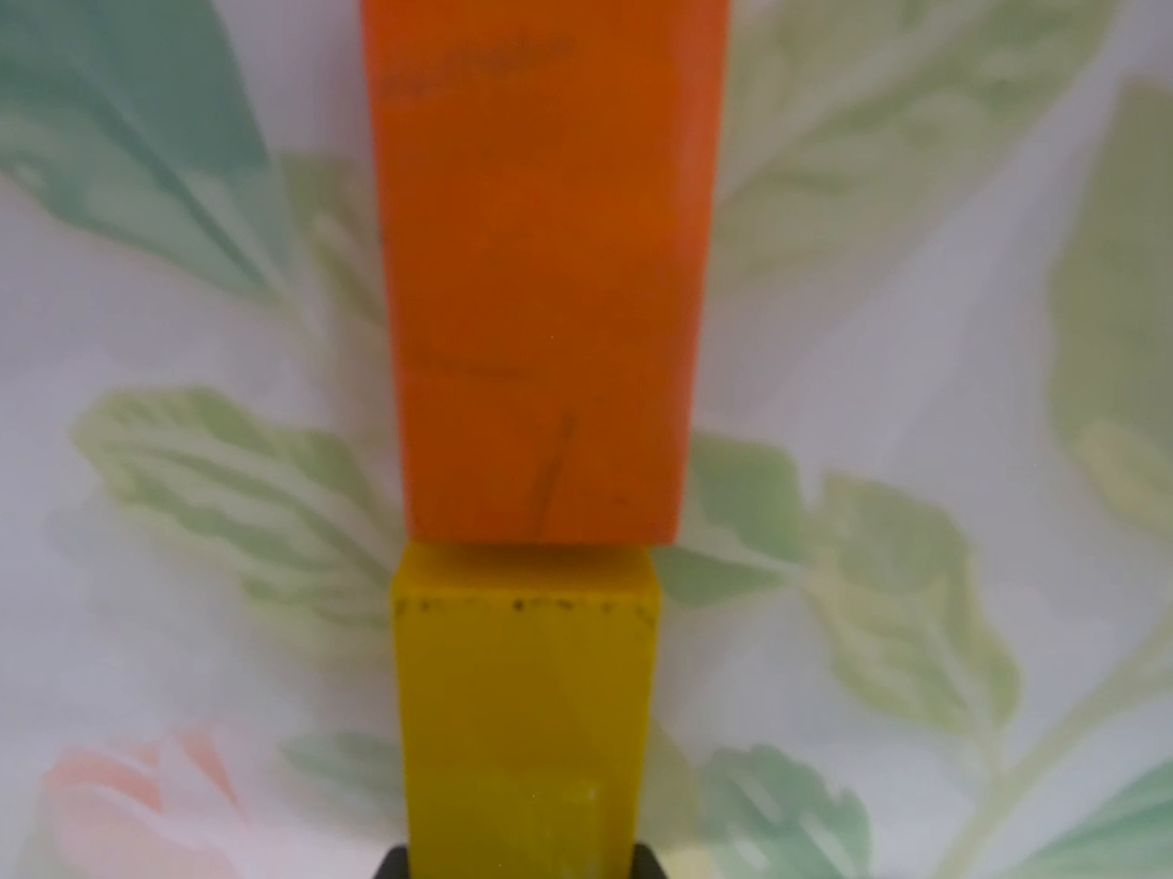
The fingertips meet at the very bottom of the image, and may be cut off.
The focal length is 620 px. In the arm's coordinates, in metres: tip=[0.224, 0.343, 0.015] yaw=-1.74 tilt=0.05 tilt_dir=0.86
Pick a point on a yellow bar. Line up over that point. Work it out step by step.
Yellow bar: pixel (524, 778)
Spot straight below the gripper: (524, 855)
Error right in the image ≈ 0.000 m
Error up in the image ≈ 0.026 m
Image right, in the arm's axes = (cos(yaw), sin(yaw)) = (cos(-1.74), sin(-1.74)) = (-0.168, -0.986)
Image up, in the arm's axes = (-sin(yaw), cos(yaw)) = (0.986, -0.168)
Move = error right * image right + error up * image up = 0.000 * (-0.168, -0.986) + 0.026 * (0.986, -0.168) = (0.026, -0.004) m
Goal = tip + move = (0.224, 0.343) + (0.026, -0.004) = (0.250, 0.339) m
Length of the move = sqrt(0.026^2 + (-0.004)^2) = 0.026 m
Already lined up (within 0.02 m)? 0.026 >= 0.02, so no
